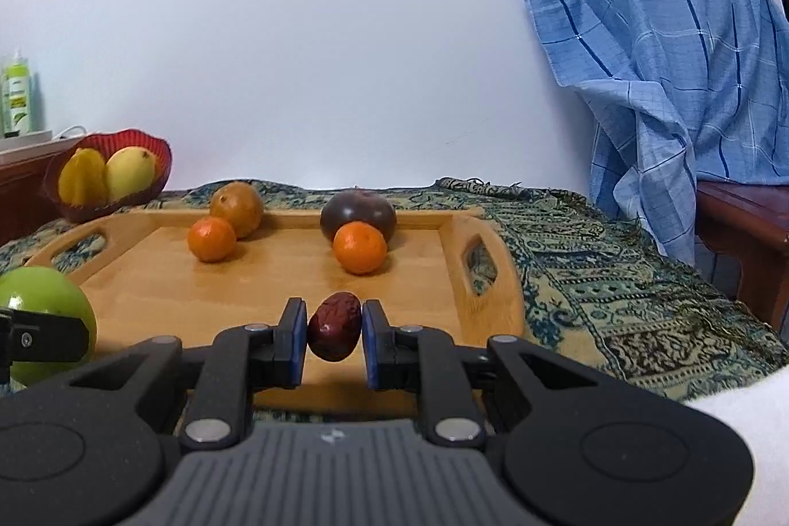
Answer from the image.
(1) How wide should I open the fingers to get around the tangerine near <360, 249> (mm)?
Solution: That'd be about 42 millimetres.
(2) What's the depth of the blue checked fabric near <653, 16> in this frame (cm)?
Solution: Estimated at 51.1 centimetres.
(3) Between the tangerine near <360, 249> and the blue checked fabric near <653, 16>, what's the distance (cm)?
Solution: Around 64.5 centimetres, point to point.
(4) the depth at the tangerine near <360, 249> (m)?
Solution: About 0.313 metres.
